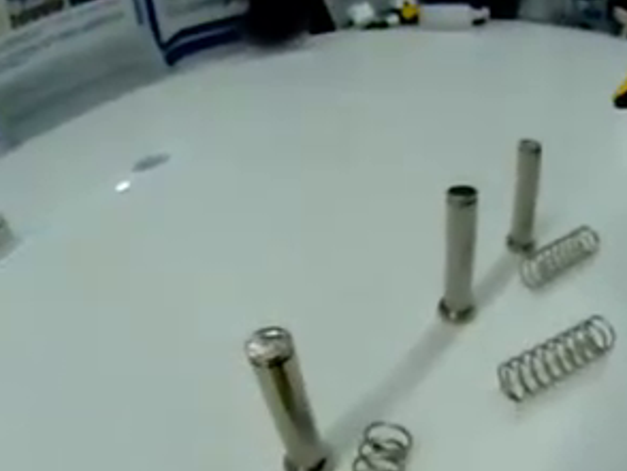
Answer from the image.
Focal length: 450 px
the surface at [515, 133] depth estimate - 36.8 cm
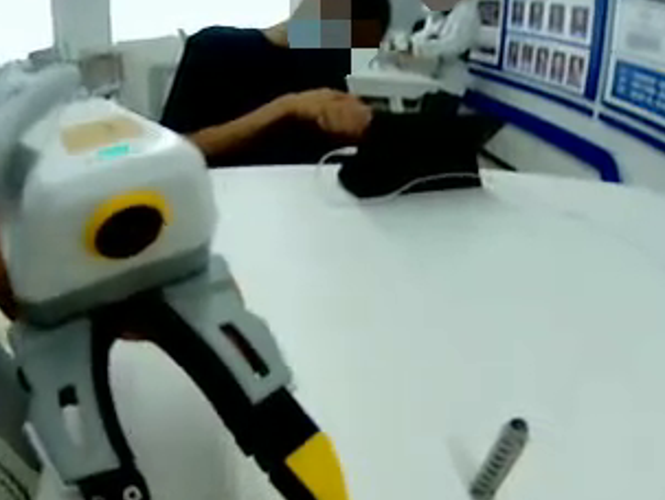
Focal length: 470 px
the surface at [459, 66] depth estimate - 231.2 cm
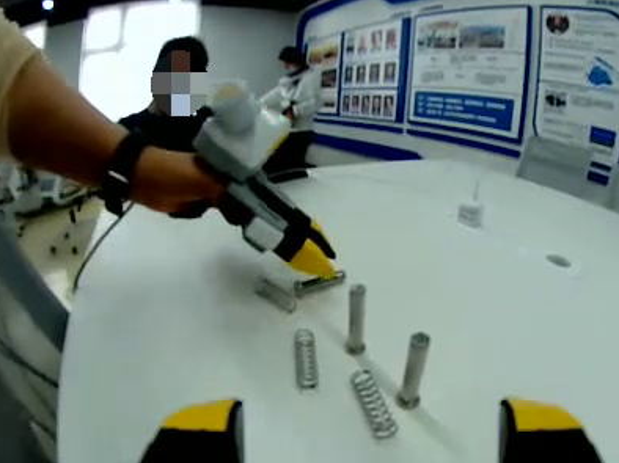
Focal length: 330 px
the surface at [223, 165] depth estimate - 27.6 cm
